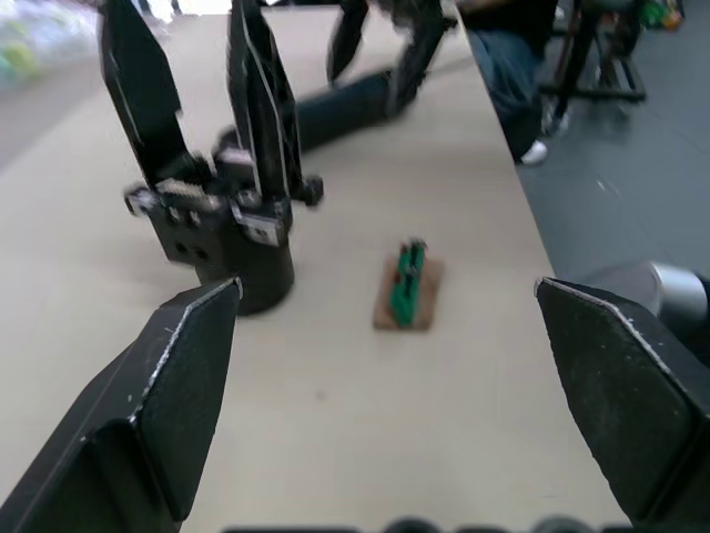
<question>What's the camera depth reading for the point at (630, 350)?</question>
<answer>It's roughly 2.7 inches from the lens.</answer>
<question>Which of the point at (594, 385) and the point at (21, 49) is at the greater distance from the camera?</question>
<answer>The point at (21, 49) is deeper.</answer>
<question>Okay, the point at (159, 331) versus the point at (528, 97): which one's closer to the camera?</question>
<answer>It's the point at (159, 331).</answer>
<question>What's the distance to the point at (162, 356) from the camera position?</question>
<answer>2.6 inches.</answer>
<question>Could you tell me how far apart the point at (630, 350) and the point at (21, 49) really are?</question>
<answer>Approximately 24.4 inches.</answer>
